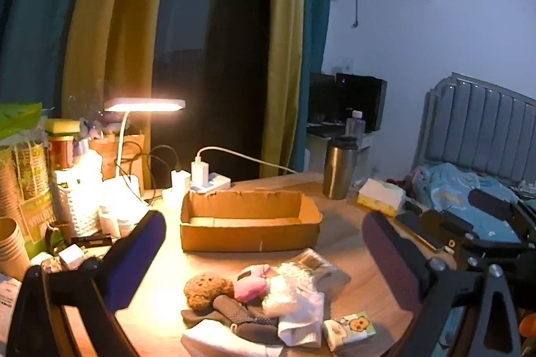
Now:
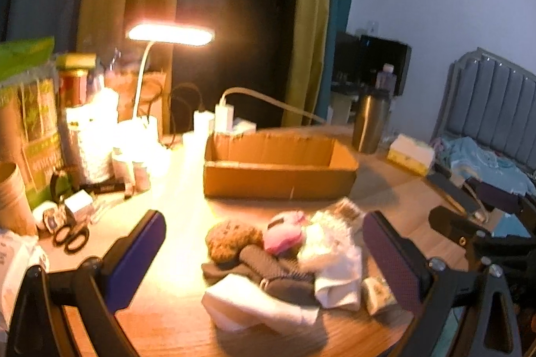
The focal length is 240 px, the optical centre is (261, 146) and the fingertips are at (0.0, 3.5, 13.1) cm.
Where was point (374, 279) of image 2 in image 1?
[334, 320]
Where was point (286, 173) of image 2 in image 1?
[255, 229]
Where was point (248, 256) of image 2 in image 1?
[220, 304]
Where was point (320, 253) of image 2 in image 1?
[281, 302]
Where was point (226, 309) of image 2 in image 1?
[202, 348]
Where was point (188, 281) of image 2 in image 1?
[171, 325]
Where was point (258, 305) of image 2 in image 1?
[229, 344]
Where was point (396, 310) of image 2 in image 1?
[355, 347]
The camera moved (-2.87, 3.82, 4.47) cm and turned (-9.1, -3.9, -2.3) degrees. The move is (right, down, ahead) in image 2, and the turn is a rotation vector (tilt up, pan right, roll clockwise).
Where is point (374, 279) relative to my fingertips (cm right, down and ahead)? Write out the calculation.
Same point in image 1: (334, 320)
Lens distortion: too large to triangulate
Depth ~ 22.8 cm
Right of the camera ~ 13.3 cm
Down from the camera ~ 15.7 cm
From the fingertips = (right, down, depth) - fingertips = (13.3, 15.7, 22.8) - (0.0, 3.5, 13.1) = (13.3, 12.2, 9.7) cm
Would the fingertips close on that exact spot? no
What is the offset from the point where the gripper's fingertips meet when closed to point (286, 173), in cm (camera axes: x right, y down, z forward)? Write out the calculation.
Same point in image 1: (255, 229)
Lens distortion: too large to triangulate
Depth ~ 35.9 cm
Right of the camera = (x - centre x) * depth / focal length = (286 - 261) * 35.9 / 240 = 3.7 cm
Down from the camera = (y - centre y) * depth / focal length = (173 - 146) * 35.9 / 240 = 4.0 cm
From the fingertips = (right, down, depth) - fingertips = (3.7, 4.0, 35.9) - (0.0, 3.5, 13.1) = (3.7, 0.5, 22.8) cm
Would the fingertips close on that exact spot? no
